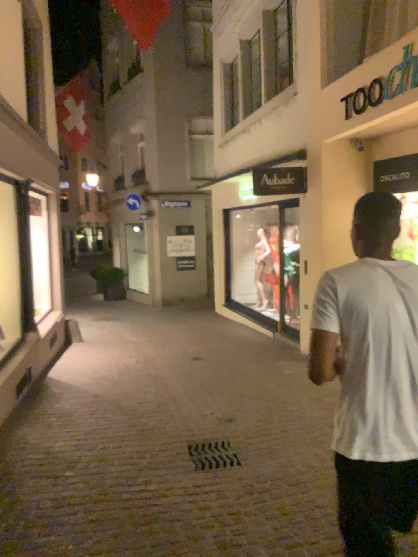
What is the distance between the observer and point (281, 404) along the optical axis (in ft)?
15.1

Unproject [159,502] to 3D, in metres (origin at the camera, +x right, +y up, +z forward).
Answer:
(-0.31, -1.44, 2.93)

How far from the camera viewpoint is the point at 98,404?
4.72m

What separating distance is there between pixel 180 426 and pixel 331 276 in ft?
9.90

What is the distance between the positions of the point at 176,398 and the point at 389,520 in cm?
334

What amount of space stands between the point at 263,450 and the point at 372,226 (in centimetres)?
256

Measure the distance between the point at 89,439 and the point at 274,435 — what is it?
1.54 meters

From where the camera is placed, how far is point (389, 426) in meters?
1.50

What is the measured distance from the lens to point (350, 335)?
1.52 metres

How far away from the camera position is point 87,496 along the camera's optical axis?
9.88ft

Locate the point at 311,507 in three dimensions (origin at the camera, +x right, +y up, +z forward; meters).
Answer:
(0.62, -1.42, 2.84)

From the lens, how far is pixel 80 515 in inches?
110

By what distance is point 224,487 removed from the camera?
3.12m

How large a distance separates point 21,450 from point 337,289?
317 cm

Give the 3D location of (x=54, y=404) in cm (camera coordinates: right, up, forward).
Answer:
(-155, -133, 472)

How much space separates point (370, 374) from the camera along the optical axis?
150 cm

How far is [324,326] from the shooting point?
156 centimetres
